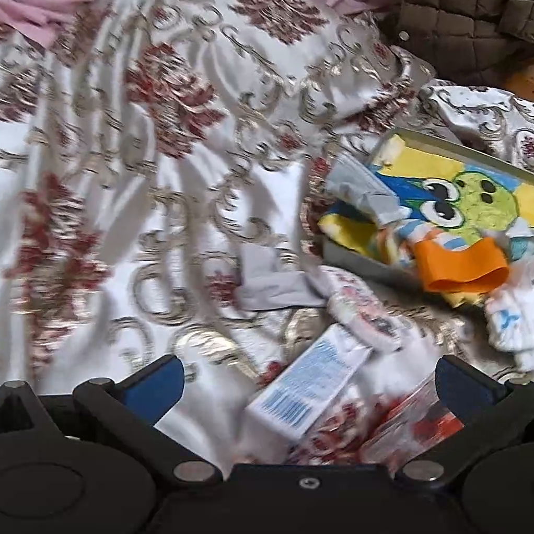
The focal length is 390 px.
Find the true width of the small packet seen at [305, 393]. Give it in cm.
3.8 centimeters.
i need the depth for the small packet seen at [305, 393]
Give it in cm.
24.4 centimeters.
